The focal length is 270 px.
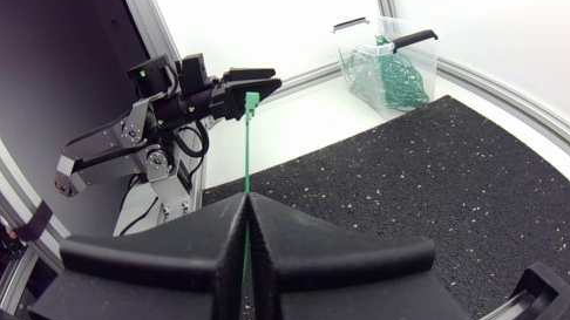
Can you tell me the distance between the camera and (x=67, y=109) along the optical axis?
1272 mm

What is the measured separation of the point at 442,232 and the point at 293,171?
28.7cm

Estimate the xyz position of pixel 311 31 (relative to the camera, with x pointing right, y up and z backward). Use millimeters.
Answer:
(92, 400, -766)

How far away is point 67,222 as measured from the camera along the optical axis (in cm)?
107.9

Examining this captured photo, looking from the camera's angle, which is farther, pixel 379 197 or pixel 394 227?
pixel 379 197

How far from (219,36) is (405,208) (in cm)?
67.4

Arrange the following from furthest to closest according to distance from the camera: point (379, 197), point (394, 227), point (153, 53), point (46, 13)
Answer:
point (46, 13) > point (153, 53) > point (379, 197) > point (394, 227)

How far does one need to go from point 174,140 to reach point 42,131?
1256mm

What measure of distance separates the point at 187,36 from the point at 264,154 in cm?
43.8

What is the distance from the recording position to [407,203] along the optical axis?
360mm

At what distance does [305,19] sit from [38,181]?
1432 mm

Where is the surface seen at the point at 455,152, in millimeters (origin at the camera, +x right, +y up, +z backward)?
(299, 3, -397)

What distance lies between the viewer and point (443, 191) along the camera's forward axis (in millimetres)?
350

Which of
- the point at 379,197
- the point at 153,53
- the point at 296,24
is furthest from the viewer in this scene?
the point at 296,24

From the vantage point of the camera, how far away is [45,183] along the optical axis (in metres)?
0.963

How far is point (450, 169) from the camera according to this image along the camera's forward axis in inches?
14.78

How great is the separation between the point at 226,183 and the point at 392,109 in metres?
0.385

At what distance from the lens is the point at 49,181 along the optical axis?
3.298ft

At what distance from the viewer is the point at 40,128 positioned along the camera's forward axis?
0.982 metres

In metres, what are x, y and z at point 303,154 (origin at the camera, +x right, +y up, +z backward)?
(0.038, 0.012, -0.553)

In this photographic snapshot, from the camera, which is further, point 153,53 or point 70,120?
point 70,120

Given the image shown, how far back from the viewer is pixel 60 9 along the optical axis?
4.003 feet

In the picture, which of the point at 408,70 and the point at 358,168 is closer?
the point at 358,168
